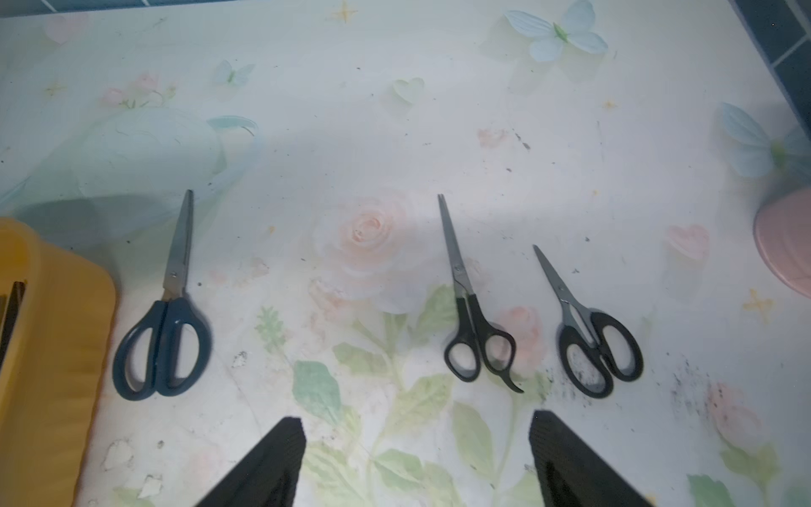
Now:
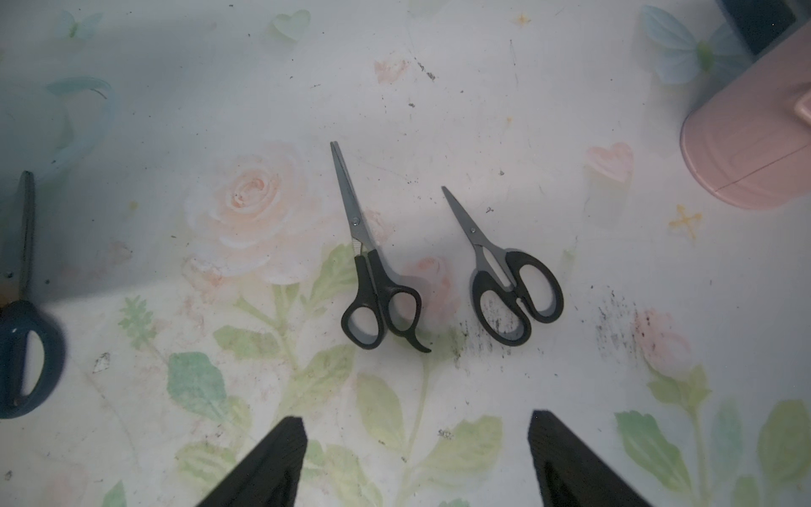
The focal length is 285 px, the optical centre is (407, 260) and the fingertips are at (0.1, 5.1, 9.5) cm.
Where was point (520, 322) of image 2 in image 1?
[601, 377]
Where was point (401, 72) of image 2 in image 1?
[500, 140]
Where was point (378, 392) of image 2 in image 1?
[472, 421]
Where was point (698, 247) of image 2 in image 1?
[769, 331]
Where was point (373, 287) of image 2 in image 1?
[472, 327]
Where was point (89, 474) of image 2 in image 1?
[225, 454]
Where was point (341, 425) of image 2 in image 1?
[439, 446]
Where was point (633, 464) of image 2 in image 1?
out of view
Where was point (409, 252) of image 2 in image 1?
[503, 300]
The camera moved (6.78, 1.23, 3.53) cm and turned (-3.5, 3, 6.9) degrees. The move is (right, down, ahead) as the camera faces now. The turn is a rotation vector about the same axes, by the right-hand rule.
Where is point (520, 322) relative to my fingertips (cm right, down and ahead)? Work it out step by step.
Match in image 1: (601, 377)
Lens distortion: small
With the camera's turn undone = (601, 377) rotated by (3.5, -3, -6.9) degrees = (587, 332)
Shift in x = 587 − 520 = 67 px
Pixels from centre = 587 − 407 = 180 px
Depth = (focal length × move right − pixels from centre × move ahead) ÷ shift = (285 × 6.78 − 180 × 3.53) ÷ 67 = (1932.3 − 635.4) ÷ 67 = 1296.9 ÷ 67 = 19.4 cm
Right of the camera ≈ 7.7 cm
Down from the camera ≈ 3.9 cm
From the fingertips = (right, down, depth) − fingertips = (7.7, 3.9, 19.4) − (0.1, 5.1, 9.5) = (7.6, -1.2, 9.9) cm
Between the fingers? no
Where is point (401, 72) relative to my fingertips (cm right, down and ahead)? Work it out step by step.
Match in image 1: (500, 140)
Lens distortion: small
With the camera's turn undone = (500, 140) rotated by (3.5, -3, -6.9) degrees = (470, 111)
Shift in x = 470 − 401 = 69 px
Pixels from centre = 470 − 407 = 63 px
Depth = (focal length × move right − pixels from centre × move ahead) ÷ shift = (285 × 6.78 − 63 × 3.53) ÷ 69 = (1932.3 − 222.39) ÷ 69 = 1709.91 ÷ 69 = 24.8 cm
Right of the camera ≈ -0.5 cm
Down from the camera ≈ -15.3 cm
From the fingertips = (right, down, depth) − fingertips = (-0.5, -15.3, 24.8) − (0.1, 5.1, 9.5) = (-0.6, -20.4, 15.3) cm
Between the fingers? no
